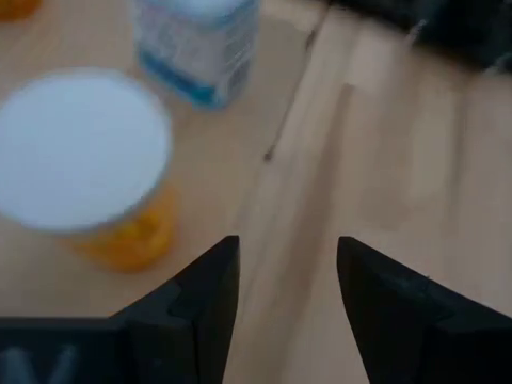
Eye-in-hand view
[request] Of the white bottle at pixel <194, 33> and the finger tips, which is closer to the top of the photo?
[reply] The white bottle at pixel <194, 33> is nearer the top of the photo than the finger tips.
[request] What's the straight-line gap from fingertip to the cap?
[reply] About 0.069 m straight-line.
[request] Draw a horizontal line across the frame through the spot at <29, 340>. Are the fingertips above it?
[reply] Yes.
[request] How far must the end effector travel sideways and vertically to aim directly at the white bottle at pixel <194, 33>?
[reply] Just 0.035 m to the left and 0.068 m up.
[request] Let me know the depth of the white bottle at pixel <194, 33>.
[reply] Approximately 0.125 m.
